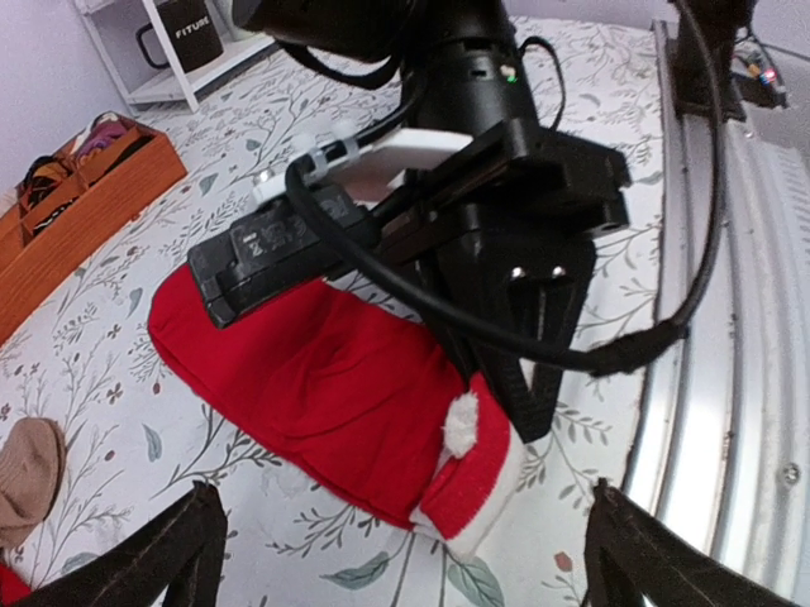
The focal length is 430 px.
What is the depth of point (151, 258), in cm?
29.7
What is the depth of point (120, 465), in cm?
18.8
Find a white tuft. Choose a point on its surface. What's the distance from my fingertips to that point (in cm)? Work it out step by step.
Where the fingertips would meet: at (402, 515), depth ≈ 9.4 cm
White tuft: at (462, 416), depth ≈ 14.1 cm
Forward = object depth - fingertip depth = 14.1 - 9.4 = 4.7 cm
Right of the fingertips ≈ 2.0 cm
Down from the fingertips ≈ -1.1 cm
Total distance = sqrt(forward^2 + right^2 + down^2) = sqrt(4.7^2 + 2.0^2 + (-1.1)^2) = 5.2 cm
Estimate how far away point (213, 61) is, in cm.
52.5
